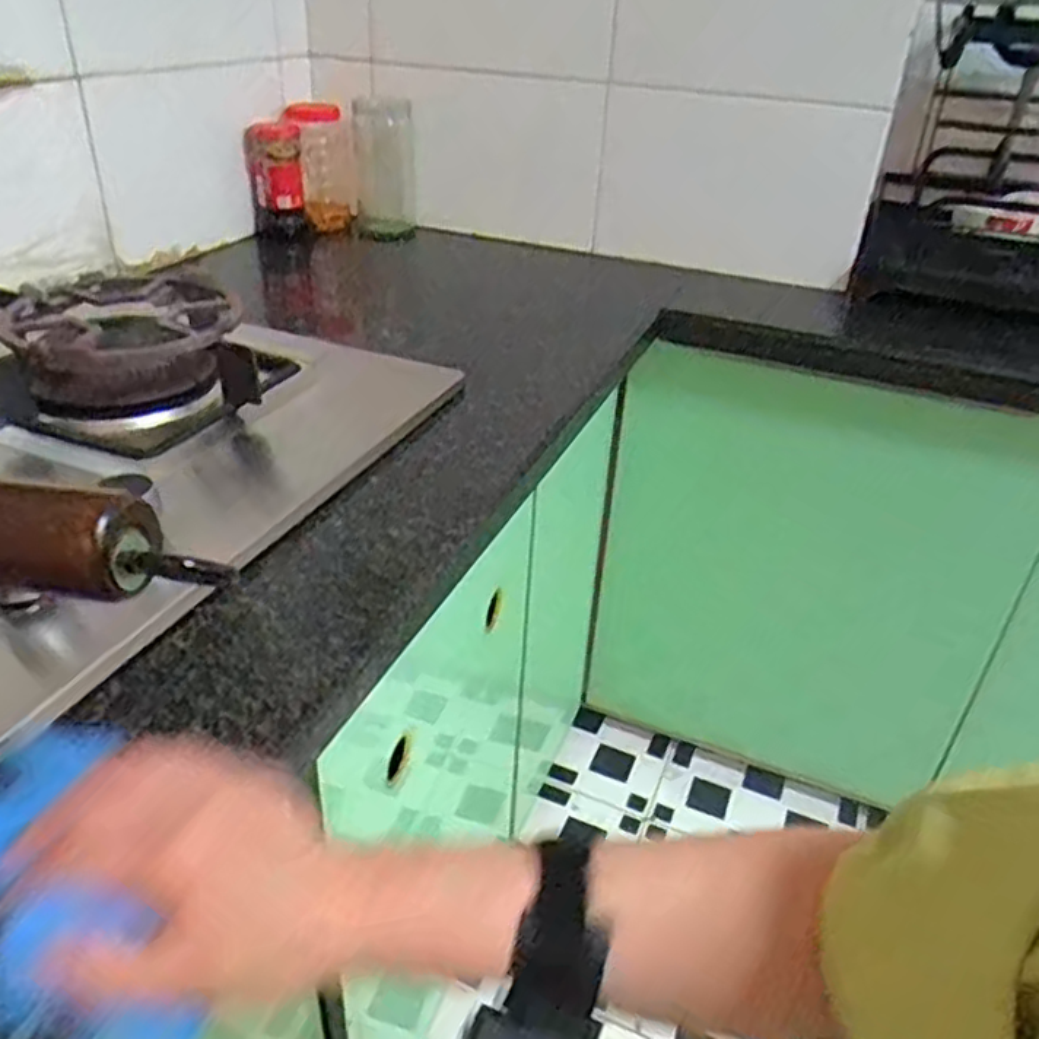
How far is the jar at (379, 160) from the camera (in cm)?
119.2
